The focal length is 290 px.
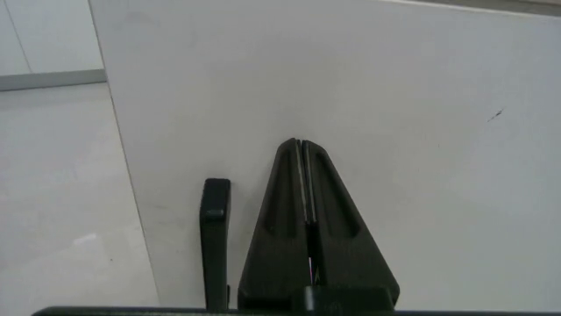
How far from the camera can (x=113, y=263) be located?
763 mm

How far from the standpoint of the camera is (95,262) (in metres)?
0.763

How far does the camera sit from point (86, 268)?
751mm
